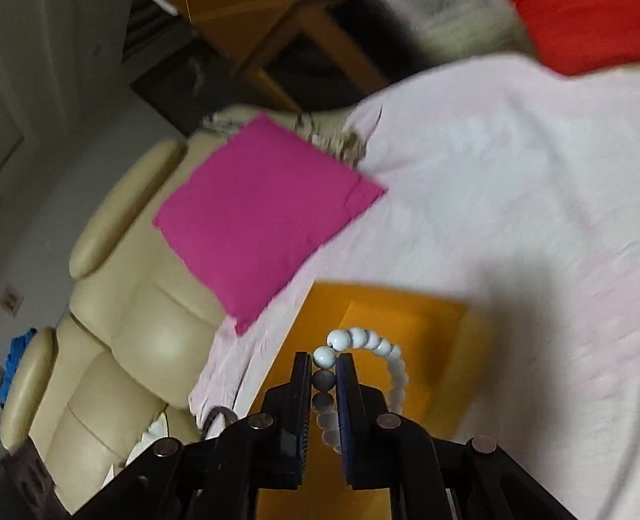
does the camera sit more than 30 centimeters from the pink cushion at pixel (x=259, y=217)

Yep.

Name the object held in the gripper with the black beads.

The beads in the gripper are whitish rather than black, and they form a beaded loop like a bracelet.

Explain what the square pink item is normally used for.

It is a cushion, normally used for comfort or support when sitting or lying down, or as decoration.

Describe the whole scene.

A black gripper holds a loop of pale, round beads above an orange box-like object on a white cloth. Beyond it, a bright pink cushion rests near a cream padded sofa or armchair. A red item and some wooden furniture are visible at the top of the tilted view.

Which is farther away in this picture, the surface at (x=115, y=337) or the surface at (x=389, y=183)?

surface at (x=115, y=337)

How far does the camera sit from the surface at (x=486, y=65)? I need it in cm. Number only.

45.0

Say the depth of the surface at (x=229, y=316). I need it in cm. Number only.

64.6

